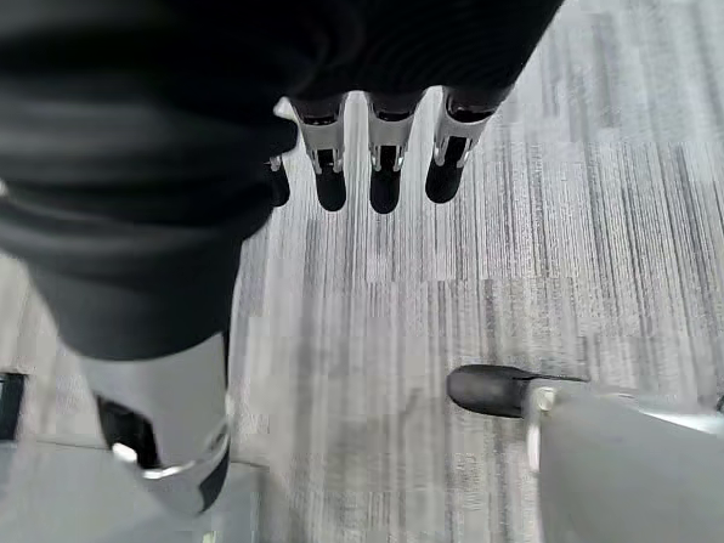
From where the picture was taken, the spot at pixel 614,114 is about 608 millimeters away.
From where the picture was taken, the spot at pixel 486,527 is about 485 millimeters away.
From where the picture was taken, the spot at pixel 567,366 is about 523 millimeters away.
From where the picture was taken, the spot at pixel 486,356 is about 544 millimeters away.
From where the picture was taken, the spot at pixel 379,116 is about 141 millimeters away.
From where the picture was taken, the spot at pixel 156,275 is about 61 millimeters away.
